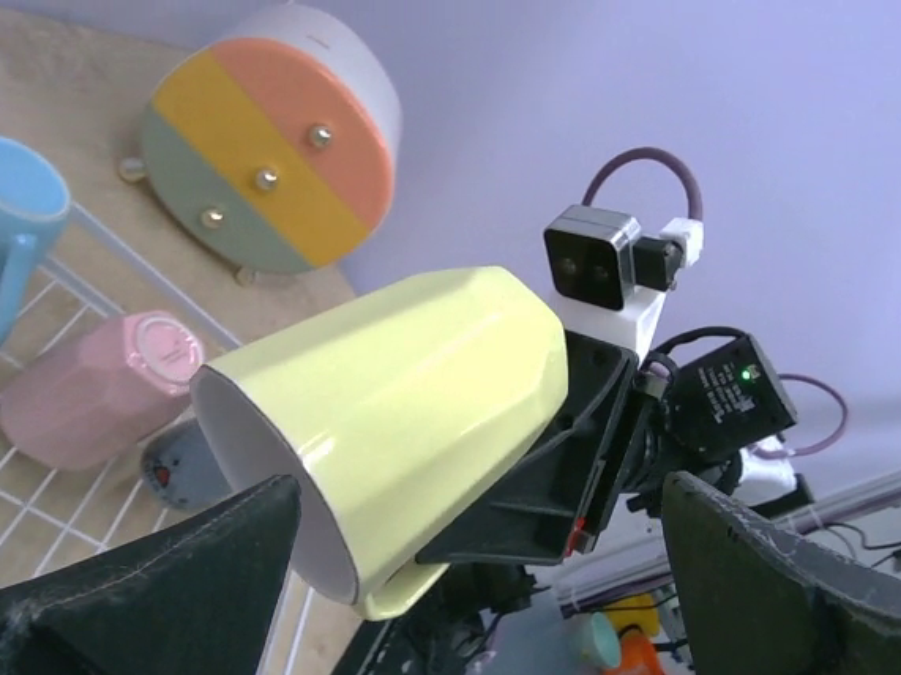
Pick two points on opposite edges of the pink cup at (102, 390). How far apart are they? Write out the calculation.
Real size ≈ 13.3 cm
Edge pixels: (13, 444), (194, 335)
Size in pixels = √((194 − 13)² + (444 − 335)²) = 211 px
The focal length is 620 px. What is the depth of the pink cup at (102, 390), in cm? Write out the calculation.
Distance from the camera = focal length × real size / size in pixels = 620 × 13.3 / 211 = 39.1 cm
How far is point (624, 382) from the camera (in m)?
0.27
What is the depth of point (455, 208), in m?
0.91
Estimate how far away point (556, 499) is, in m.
0.27
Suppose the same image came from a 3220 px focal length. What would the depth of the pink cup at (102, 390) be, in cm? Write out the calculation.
Distance from the camera = focal length × real size / size in pixels = 3220 × 13.3 / 211 = 203.0 cm
